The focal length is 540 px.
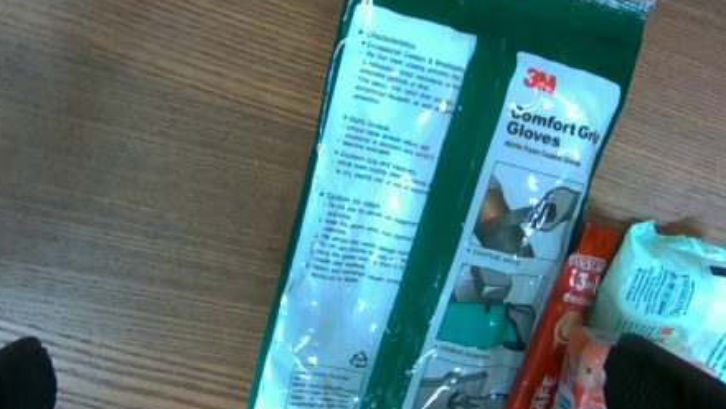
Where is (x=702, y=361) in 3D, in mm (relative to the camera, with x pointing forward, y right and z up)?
(260, 157, -73)

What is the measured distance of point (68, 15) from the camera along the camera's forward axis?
0.679 ft

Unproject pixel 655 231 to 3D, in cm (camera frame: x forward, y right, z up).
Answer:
(27.9, 14.8, -1.4)

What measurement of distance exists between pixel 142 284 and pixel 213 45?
0.361 ft

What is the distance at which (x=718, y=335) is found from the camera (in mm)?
253

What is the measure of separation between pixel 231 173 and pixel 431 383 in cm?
13.4

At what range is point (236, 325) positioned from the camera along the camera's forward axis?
0.249 meters

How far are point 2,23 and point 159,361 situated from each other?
160 millimetres

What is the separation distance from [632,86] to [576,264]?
0.089 meters

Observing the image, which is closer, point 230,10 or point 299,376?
point 230,10

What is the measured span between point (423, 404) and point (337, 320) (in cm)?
6.1

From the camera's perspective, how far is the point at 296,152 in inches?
9.30

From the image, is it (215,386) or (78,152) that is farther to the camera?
(215,386)

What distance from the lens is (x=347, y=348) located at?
245 millimetres

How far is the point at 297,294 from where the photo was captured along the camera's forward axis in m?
0.235

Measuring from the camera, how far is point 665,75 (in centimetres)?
26.1

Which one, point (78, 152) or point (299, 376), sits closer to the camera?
point (78, 152)

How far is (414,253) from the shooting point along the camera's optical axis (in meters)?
0.240

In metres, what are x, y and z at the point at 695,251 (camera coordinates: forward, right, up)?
(0.258, 0.154, -0.022)

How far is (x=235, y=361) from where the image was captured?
0.253m

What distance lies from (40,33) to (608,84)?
0.244m
